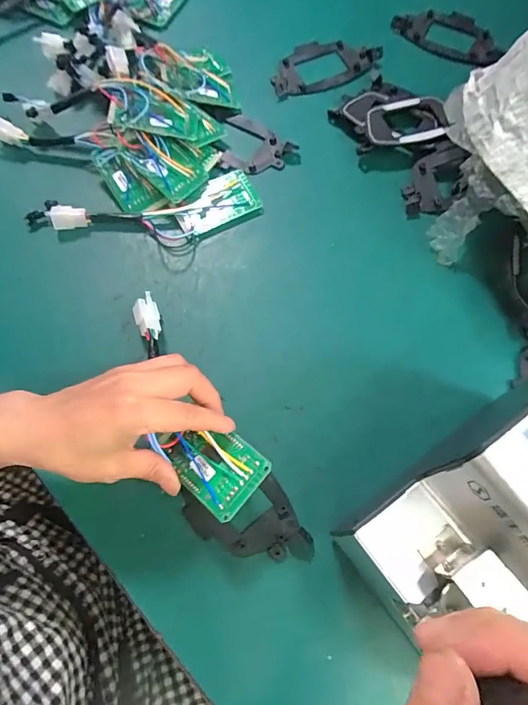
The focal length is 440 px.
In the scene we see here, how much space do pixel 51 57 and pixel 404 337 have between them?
19.10 inches

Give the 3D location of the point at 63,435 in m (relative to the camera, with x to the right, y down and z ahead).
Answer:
(-0.119, 0.050, 0.252)

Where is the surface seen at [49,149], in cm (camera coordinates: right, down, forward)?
(-22.3, -20.8, 46.6)

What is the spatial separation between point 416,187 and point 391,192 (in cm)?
2.3

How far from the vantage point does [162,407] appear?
271 millimetres

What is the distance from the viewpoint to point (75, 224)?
42.6cm

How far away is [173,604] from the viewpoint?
0.298 metres

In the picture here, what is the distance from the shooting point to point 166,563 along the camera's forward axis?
31.1 centimetres

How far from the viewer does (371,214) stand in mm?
441

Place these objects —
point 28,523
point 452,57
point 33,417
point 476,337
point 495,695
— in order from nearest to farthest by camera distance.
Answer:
point 495,695
point 33,417
point 476,337
point 28,523
point 452,57

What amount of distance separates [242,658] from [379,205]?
0.410 meters

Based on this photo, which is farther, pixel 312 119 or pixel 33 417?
pixel 312 119

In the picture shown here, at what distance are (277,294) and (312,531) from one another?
0.674 ft

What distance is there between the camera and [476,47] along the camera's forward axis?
0.544 metres

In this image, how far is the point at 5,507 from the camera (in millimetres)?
476

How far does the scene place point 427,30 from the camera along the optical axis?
0.539 m

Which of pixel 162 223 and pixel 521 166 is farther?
pixel 162 223

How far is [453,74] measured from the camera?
1.857 ft

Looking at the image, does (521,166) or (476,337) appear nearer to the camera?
(521,166)

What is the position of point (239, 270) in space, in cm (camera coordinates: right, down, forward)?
(-2.3, -7.4, 41.1)

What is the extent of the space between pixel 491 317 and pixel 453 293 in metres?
0.040

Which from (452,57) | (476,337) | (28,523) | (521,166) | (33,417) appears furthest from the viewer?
(452,57)

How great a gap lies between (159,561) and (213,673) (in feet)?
0.273
